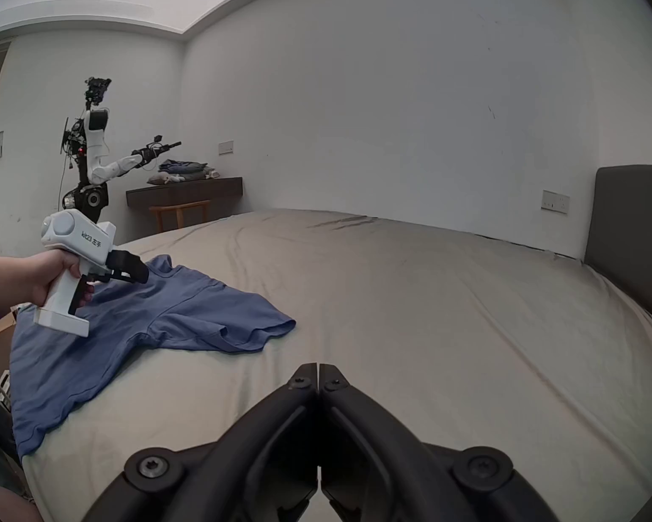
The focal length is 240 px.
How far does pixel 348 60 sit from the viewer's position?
1.072 m

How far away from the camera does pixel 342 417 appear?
2.73 inches

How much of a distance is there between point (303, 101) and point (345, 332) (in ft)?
4.714

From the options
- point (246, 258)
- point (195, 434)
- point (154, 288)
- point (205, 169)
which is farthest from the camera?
point (205, 169)

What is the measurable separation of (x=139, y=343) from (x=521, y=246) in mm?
1399

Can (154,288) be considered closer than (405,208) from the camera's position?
Yes

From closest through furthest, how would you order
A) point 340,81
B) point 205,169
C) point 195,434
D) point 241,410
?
point 195,434
point 241,410
point 340,81
point 205,169

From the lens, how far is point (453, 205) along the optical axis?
1097mm

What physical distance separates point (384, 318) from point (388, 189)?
0.999 m

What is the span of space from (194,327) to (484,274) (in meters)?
0.687

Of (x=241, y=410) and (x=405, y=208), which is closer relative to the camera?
(x=241, y=410)

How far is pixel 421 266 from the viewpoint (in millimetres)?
619

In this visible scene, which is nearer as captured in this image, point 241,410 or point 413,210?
point 241,410

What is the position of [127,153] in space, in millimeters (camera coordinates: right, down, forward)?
(-1741, -965, 1490)

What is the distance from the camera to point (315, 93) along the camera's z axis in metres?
1.224

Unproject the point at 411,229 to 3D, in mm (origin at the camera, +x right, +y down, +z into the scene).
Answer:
(400, -146, 1067)

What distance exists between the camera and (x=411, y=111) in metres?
1.045

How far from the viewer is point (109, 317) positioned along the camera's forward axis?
29.7 centimetres

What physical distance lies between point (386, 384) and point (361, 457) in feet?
0.736

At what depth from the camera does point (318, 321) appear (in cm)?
38.1

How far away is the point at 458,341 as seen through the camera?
1.057 ft

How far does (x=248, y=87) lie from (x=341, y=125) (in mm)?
823

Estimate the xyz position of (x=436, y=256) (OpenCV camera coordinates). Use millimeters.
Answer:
(351, -16, 717)
